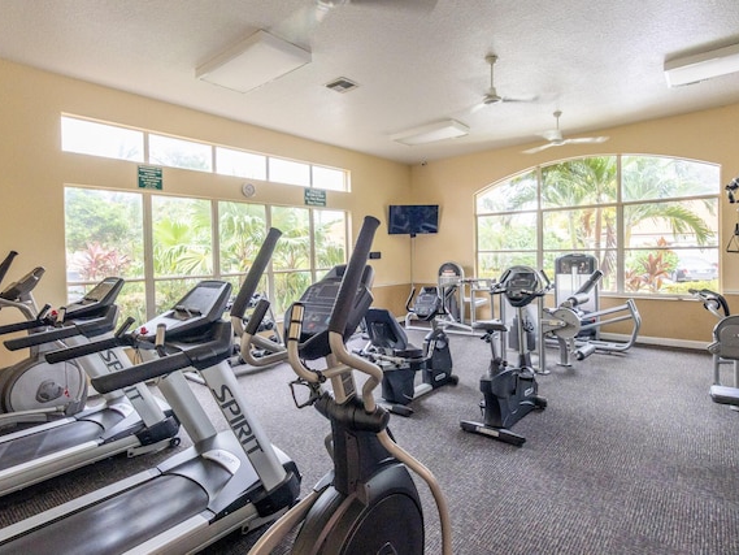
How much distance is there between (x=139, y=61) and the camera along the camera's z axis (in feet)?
12.2

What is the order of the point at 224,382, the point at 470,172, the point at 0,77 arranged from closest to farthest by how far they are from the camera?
the point at 224,382 < the point at 0,77 < the point at 470,172

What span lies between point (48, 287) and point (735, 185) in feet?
21.1

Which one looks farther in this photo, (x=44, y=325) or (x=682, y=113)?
(x=682, y=113)

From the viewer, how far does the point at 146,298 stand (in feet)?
15.6

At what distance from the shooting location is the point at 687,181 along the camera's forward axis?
5.54 metres

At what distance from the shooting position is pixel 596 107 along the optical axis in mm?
5098

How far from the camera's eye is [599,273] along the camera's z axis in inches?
193

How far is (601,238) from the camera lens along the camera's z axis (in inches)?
245

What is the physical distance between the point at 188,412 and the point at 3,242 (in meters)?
2.80

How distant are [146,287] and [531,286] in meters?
4.22

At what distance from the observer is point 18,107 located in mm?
3782

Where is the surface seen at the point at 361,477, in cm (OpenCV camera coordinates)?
(-3, 68, 139)

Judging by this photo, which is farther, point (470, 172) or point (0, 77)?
point (470, 172)

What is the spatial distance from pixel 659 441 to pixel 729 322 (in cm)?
108

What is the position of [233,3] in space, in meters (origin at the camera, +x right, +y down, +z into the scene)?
(-0.95, -1.91, 2.88)

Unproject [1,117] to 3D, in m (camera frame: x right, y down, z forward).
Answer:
(-3.26, -1.42, 3.71)

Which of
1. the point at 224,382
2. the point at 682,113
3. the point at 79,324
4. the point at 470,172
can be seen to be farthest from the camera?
the point at 470,172

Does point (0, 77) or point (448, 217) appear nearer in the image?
point (0, 77)

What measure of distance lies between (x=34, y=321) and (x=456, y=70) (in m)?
4.17

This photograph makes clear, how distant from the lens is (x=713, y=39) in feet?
11.1

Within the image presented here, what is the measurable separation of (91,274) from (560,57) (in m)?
5.12

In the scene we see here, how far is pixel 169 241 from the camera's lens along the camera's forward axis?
4.95 meters
